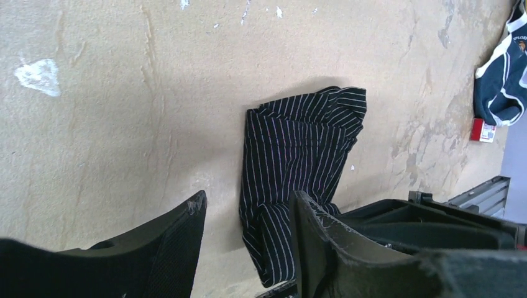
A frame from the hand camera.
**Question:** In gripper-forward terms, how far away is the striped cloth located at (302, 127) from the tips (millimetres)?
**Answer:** 81

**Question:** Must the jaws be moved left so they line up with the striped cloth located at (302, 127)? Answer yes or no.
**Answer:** no

